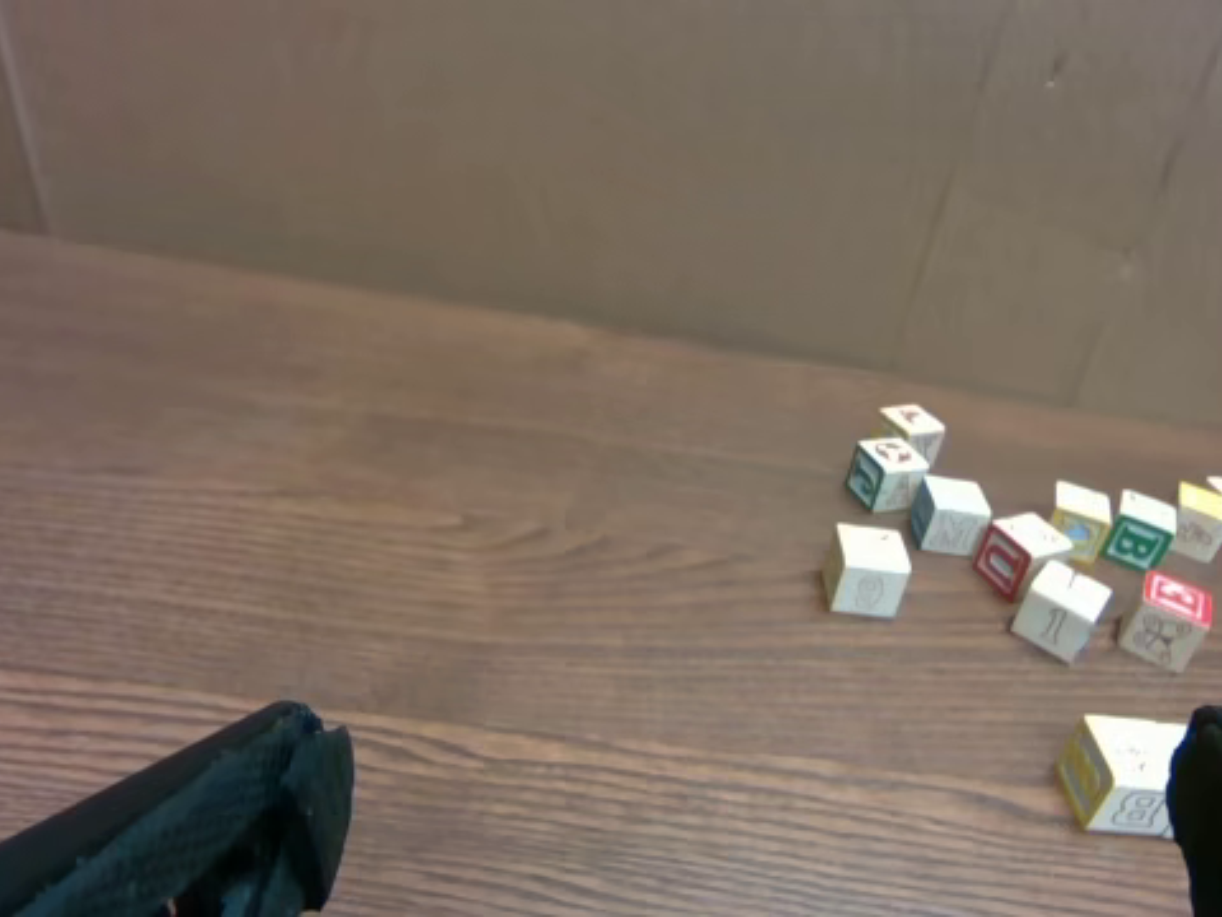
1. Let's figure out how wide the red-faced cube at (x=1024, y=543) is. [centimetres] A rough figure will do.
4 centimetres
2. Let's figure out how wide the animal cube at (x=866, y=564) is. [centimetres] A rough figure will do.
4 centimetres
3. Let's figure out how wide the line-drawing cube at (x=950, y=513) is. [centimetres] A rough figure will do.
4 centimetres
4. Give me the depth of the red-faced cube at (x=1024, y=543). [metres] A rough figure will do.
0.40 metres
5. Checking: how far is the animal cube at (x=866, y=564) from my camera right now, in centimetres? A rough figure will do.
36 centimetres
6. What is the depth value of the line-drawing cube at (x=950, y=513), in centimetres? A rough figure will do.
42 centimetres
